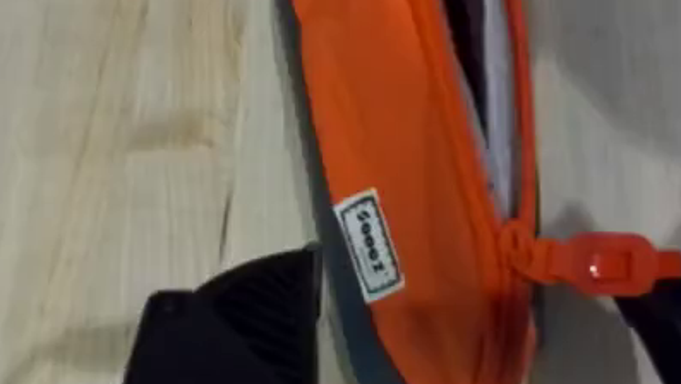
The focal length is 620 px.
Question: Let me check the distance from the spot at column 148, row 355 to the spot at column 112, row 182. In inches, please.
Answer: around 5.6 inches

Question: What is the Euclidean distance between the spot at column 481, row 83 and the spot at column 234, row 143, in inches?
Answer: around 4.9 inches

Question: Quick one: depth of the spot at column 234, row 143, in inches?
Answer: around 10.9 inches

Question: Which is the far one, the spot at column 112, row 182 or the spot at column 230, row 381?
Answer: the spot at column 112, row 182

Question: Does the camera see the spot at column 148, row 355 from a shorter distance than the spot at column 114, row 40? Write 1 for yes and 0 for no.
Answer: 1

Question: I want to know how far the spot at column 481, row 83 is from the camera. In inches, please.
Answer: around 7.5 inches

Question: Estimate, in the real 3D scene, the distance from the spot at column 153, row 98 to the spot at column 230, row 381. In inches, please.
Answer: around 7.1 inches

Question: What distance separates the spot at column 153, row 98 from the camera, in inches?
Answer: around 11.1 inches

